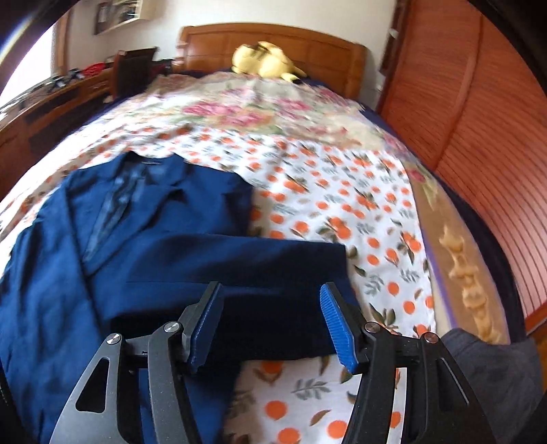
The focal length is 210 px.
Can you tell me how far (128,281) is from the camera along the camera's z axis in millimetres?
154

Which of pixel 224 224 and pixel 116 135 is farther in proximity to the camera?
pixel 116 135

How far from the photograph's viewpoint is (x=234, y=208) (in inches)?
9.11

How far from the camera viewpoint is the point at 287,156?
37.0 centimetres

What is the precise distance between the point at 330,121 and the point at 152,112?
0.576m

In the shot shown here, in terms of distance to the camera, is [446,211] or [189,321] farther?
[446,211]

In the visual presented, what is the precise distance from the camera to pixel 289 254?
19.3cm

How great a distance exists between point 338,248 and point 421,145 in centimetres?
87.2

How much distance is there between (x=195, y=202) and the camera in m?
0.239

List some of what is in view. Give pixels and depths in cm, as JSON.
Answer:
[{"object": "jacket", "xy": [239, 260], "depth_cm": 18.3}, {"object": "orange-and-flower patterned cover", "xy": [342, 205], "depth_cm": 29.0}]

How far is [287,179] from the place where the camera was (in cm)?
31.6

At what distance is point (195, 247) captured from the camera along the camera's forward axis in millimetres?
185

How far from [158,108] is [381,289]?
0.780 meters

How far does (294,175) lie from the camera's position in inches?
12.90

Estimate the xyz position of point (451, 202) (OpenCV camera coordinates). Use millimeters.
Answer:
(349, -59, 309)

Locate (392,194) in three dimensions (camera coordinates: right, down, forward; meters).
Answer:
(0.207, -0.068, 0.331)

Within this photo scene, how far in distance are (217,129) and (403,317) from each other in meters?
0.488

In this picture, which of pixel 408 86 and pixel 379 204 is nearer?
pixel 379 204
